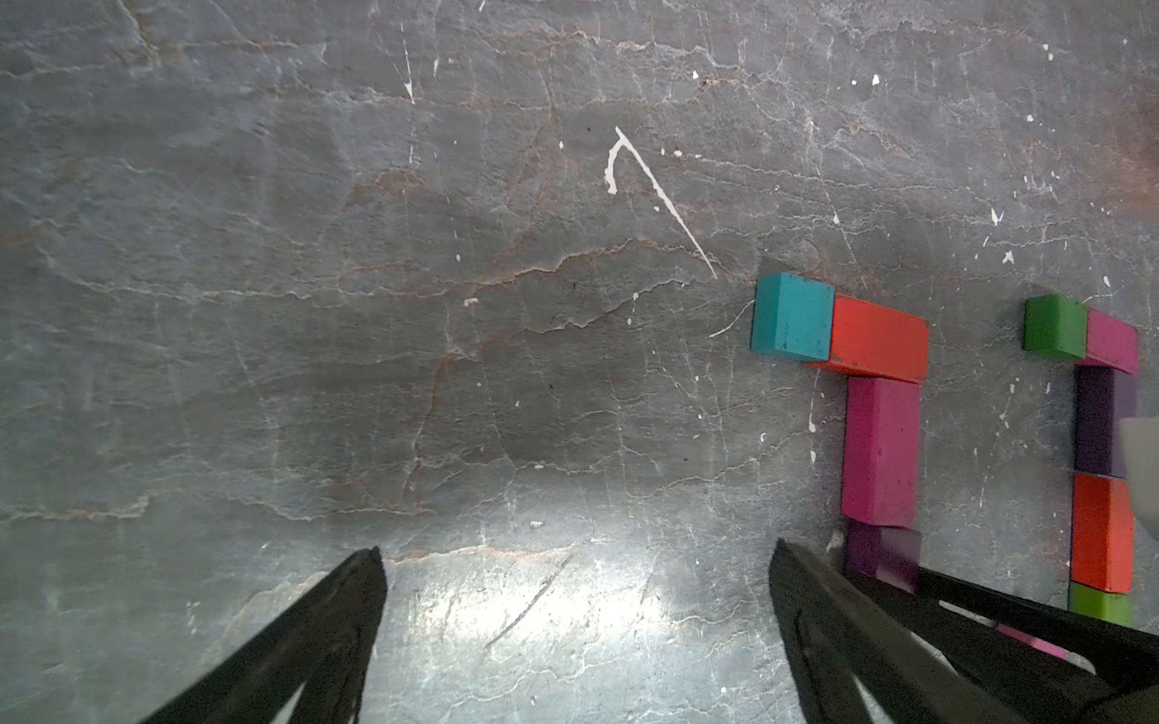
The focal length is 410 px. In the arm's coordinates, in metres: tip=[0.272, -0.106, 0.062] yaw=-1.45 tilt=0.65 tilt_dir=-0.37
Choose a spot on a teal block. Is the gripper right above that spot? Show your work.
Teal block: at (794, 303)
Where the gripper would land: (529, 512)
Offset right in the image: about 0.106 m
Offset up in the image: about 0.074 m
Image right, in the arm's axes = (cos(yaw), sin(yaw)) = (cos(-1.45), sin(-1.45)) = (0.121, -0.993)
Image up, in the arm's axes = (-sin(yaw), cos(yaw)) = (0.993, 0.121)
Move = offset right * image right + offset up * image up = 0.106 * (0.121, -0.993) + 0.074 * (0.993, 0.121) = (0.086, -0.096) m
Target = tip + move = (0.272, -0.106) + (0.086, -0.096) = (0.358, -0.202) m
Distance to move = sqrt(0.086^2 + (-0.096)^2) = 0.129 m
Lined up (within 0.02 m)? 0.129 >= 0.02, so no
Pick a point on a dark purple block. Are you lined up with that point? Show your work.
Dark purple block: at (883, 551)
Where the gripper would land: (529, 512)
Offset right in the image: about 0.155 m
Offset up in the image: about -0.026 m
Image right, in the arm's axes = (cos(yaw), sin(yaw)) = (cos(-1.45), sin(-1.45)) = (0.121, -0.993)
Image up, in the arm's axes = (-sin(yaw), cos(yaw)) = (0.993, 0.121)
Move = offset right * image right + offset up * image up = 0.155 * (0.121, -0.993) + (-0.026) * (0.993, 0.121) = (-0.007, -0.157) m
Target = tip + move = (0.272, -0.106) + (-0.007, -0.157) = (0.265, -0.263) m
Distance to move = sqrt((-0.007)^2 + (-0.157)^2) = 0.157 m
Lined up (within 0.02 m)? 0.157 >= 0.02, so no
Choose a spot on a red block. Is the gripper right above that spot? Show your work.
Red block: at (879, 345)
Where the gripper would land: (529, 512)
Offset right in the image: about 0.153 m
Offset up in the image: about 0.059 m
Image right, in the arm's axes = (cos(yaw), sin(yaw)) = (cos(-1.45), sin(-1.45)) = (0.121, -0.993)
Image up, in the arm's axes = (-sin(yaw), cos(yaw)) = (0.993, 0.121)
Move = offset right * image right + offset up * image up = 0.153 * (0.121, -0.993) + 0.059 * (0.993, 0.121) = (0.077, -0.145) m
Target = tip + move = (0.272, -0.106) + (0.077, -0.145) = (0.349, -0.251) m
Distance to move = sqrt(0.077^2 + (-0.145)^2) = 0.164 m
Lined up (within 0.02 m)? 0.164 >= 0.02, so no
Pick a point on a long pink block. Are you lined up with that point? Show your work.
Long pink block: at (883, 403)
Where the gripper would land: (529, 512)
Offset right in the image: about 0.157 m
Offset up in the image: about 0.034 m
Image right, in the arm's axes = (cos(yaw), sin(yaw)) = (cos(-1.45), sin(-1.45)) = (0.121, -0.993)
Image up, in the arm's axes = (-sin(yaw), cos(yaw)) = (0.993, 0.121)
Move = offset right * image right + offset up * image up = 0.157 * (0.121, -0.993) + 0.034 * (0.993, 0.121) = (0.053, -0.152) m
Target = tip + move = (0.272, -0.106) + (0.053, -0.152) = (0.325, -0.258) m
Distance to move = sqrt(0.053^2 + (-0.152)^2) = 0.161 m
Lined up (within 0.02 m)? 0.161 >= 0.02, so no
